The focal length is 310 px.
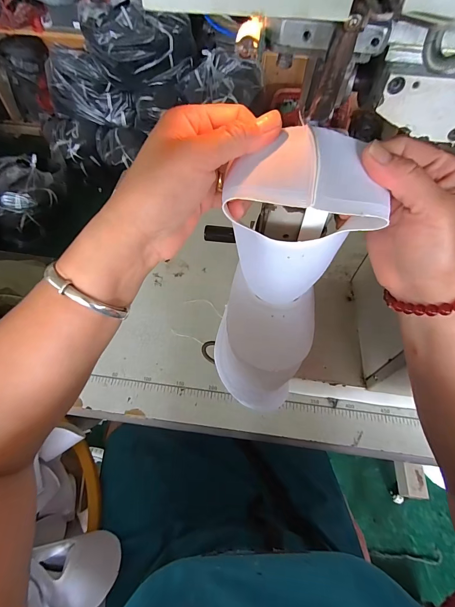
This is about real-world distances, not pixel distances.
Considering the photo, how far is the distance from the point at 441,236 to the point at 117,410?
42.0 cm

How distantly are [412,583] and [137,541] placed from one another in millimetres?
990

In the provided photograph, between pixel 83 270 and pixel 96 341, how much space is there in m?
0.053

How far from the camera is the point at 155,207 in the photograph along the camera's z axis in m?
0.172

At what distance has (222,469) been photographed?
57.1 cm

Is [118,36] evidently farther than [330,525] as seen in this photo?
Yes

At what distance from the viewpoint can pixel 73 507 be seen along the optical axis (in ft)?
1.684

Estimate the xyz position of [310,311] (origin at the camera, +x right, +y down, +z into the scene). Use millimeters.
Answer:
(84, 8, 317)

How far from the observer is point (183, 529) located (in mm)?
480

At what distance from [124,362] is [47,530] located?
0.310 meters

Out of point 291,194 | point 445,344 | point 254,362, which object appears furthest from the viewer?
point 254,362

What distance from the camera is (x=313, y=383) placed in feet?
1.369

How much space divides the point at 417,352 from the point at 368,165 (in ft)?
0.506

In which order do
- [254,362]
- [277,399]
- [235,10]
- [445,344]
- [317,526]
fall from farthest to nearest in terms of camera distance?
[317,526] > [277,399] > [254,362] > [445,344] > [235,10]

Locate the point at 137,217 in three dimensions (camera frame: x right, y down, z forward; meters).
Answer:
(-0.052, -0.049, 0.174)

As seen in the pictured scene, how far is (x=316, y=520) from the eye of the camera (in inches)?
19.57

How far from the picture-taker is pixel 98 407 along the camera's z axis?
1.428 feet

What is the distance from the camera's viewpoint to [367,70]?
0.590 ft

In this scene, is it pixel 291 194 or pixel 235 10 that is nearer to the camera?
pixel 235 10

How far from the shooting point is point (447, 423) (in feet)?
0.863

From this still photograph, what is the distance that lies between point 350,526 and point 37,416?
53.0cm

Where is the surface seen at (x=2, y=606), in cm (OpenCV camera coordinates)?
(-12.5, 16.9, 17.2)

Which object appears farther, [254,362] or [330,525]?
[330,525]
